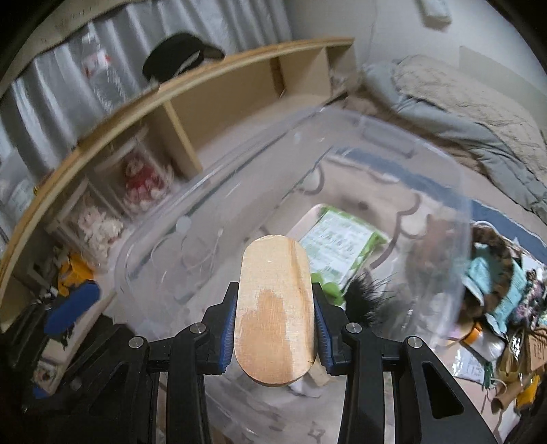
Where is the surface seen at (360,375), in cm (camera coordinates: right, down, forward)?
(2.7, 4.5, 5.2)

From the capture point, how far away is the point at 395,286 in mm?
307

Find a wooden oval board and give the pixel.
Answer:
(275, 317)

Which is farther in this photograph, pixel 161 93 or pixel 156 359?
pixel 161 93

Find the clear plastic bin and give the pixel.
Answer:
(454,191)

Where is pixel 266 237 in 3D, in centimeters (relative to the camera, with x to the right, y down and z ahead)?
(-0.5, 0.2, 12.9)

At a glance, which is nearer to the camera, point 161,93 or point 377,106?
point 161,93

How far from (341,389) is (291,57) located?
3.657 ft

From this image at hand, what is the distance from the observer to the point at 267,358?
8.0 cm

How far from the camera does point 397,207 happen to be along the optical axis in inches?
15.86

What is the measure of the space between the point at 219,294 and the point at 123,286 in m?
0.207

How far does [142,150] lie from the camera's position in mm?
380

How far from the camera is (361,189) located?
43.9 centimetres

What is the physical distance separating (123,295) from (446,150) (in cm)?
83.9

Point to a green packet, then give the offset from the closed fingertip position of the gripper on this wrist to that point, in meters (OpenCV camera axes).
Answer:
(339, 245), offset (0.095, -0.020, 0.178)

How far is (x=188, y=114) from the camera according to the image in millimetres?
594

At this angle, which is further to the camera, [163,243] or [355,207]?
[355,207]

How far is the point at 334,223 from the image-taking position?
13.33 inches

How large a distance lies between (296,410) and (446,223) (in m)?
0.382

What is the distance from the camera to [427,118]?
45.3 cm
